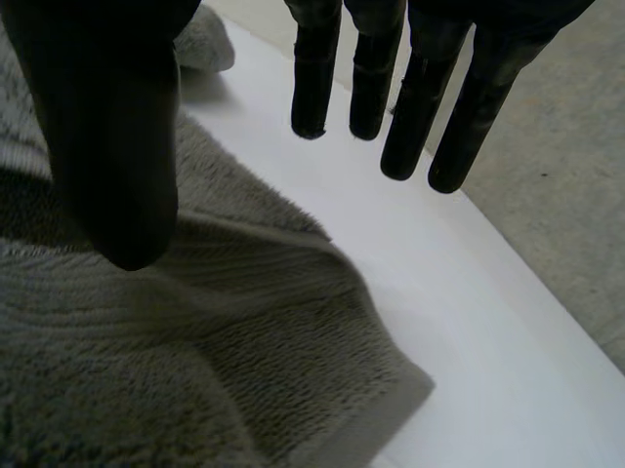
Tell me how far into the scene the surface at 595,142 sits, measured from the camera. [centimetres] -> Roughly 49.6 cm.
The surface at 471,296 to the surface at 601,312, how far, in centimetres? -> About 21.0 cm apart.
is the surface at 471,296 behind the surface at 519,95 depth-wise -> Nope.
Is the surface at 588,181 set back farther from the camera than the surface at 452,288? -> Yep.
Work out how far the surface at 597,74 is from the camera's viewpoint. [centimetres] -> I'd estimate 51.3 cm.
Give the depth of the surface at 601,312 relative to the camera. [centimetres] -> I'd estimate 44.8 cm.
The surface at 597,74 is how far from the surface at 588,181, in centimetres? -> ~15.2 cm
